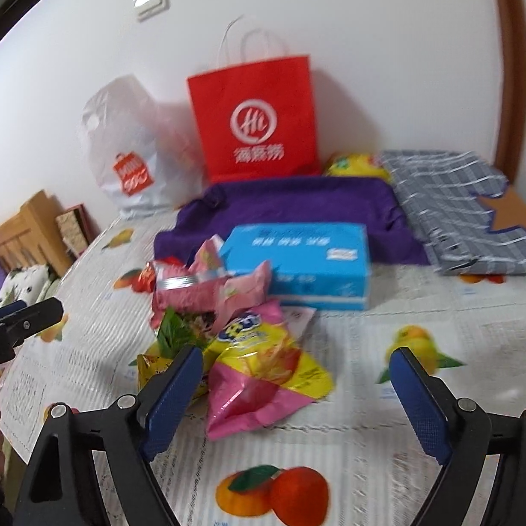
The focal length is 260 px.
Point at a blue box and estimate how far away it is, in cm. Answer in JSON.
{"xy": [304, 265], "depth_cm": 24.1}
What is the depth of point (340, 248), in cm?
25.1
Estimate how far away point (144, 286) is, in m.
0.33
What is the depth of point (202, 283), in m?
0.23
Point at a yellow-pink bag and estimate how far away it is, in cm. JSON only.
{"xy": [274, 372], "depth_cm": 17.8}
